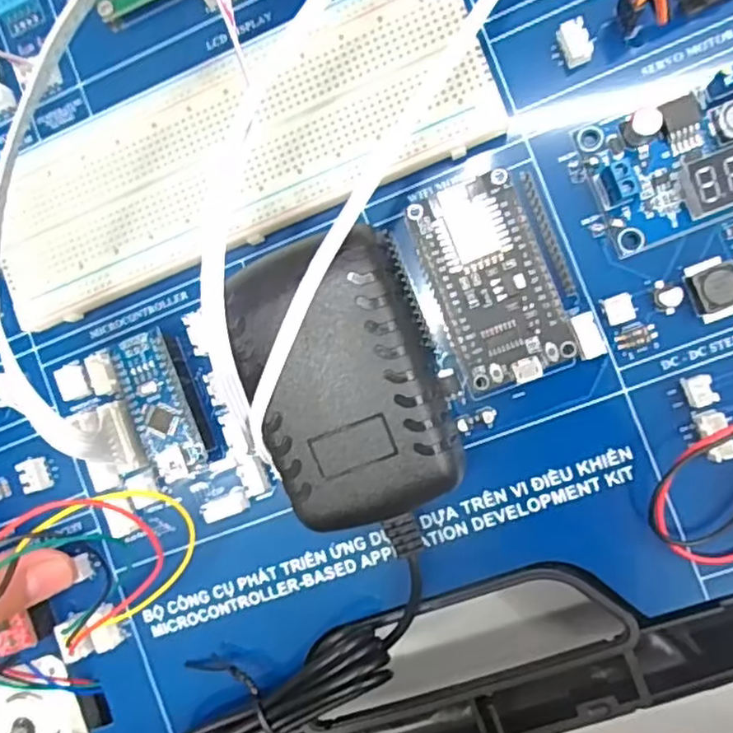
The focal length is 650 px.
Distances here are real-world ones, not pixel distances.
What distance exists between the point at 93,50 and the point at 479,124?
0.420ft

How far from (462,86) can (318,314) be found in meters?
0.080

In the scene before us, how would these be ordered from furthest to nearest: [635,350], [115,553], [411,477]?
[115,553] → [635,350] → [411,477]

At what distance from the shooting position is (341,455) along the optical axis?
0.558 ft

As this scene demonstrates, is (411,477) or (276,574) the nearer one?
(411,477)

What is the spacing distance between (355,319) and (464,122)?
0.232 ft

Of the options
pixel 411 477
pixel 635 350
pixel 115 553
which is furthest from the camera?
pixel 115 553

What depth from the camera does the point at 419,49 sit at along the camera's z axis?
0.191m

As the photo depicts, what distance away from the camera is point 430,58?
190mm

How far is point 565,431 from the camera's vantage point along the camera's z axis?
196 millimetres

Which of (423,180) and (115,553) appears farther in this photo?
(115,553)

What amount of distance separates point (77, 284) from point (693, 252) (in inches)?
7.32

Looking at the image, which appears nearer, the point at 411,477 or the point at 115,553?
the point at 411,477

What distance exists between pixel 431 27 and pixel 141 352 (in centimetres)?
12.9

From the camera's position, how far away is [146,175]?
0.203 meters

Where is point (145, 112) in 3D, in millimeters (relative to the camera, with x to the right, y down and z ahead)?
(-68, -78, 201)

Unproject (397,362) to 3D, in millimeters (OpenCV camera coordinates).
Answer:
(8, -1, 168)

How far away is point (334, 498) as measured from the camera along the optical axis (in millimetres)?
173

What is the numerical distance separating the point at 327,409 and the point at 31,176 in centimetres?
12.4

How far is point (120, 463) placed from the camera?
0.205m

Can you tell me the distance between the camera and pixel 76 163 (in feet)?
0.672

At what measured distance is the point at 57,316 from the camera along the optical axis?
20.8cm

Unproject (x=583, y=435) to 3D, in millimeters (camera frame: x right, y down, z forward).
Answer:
(64, 20, 195)
